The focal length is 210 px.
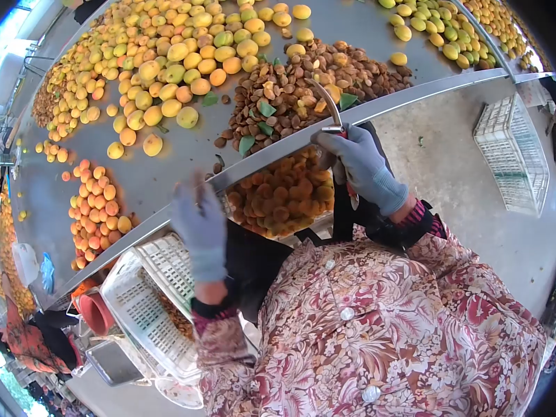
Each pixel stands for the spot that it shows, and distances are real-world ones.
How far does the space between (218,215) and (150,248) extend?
54.2 cm

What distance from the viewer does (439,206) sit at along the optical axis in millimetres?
688

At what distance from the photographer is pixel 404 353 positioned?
0.384 ft

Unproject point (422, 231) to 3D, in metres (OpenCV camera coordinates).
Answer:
(0.185, 0.026, 0.228)

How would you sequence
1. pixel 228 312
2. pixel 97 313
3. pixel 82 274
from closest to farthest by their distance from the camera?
pixel 228 312 < pixel 82 274 < pixel 97 313

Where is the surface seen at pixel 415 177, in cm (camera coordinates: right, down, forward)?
(54.0, -12.9, 70.9)

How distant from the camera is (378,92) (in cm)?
32.4

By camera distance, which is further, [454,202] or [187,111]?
[454,202]

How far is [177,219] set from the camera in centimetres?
25.8

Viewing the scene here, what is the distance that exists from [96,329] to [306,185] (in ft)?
3.931

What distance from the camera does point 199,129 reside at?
1.272ft

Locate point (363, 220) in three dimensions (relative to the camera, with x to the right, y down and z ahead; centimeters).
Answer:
(14.0, 1.8, 33.1)

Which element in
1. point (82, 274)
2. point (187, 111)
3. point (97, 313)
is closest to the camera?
point (187, 111)

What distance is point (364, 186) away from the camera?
249 millimetres

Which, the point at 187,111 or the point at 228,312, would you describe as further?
the point at 187,111

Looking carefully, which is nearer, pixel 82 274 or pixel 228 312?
pixel 228 312

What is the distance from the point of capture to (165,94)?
1.145 feet

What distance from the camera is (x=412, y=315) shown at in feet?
0.490

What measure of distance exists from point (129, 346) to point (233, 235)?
0.774 metres

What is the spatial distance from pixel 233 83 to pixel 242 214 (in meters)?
0.378

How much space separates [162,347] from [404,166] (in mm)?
1239

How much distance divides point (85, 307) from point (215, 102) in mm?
1093

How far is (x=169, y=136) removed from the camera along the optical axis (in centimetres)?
39.4
